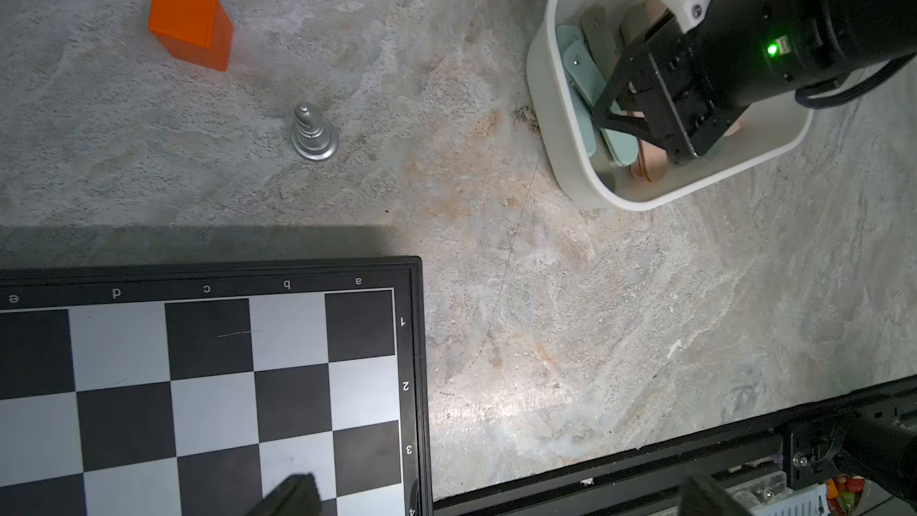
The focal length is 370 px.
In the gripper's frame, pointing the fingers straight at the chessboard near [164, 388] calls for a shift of 18 centimetres left and 5 centimetres down.
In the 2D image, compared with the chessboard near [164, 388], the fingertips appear lower.
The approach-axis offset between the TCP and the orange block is 18 centimetres.
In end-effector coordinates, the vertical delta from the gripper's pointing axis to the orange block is 11 centimetres up.
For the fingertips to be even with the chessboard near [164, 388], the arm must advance 9 centimetres.
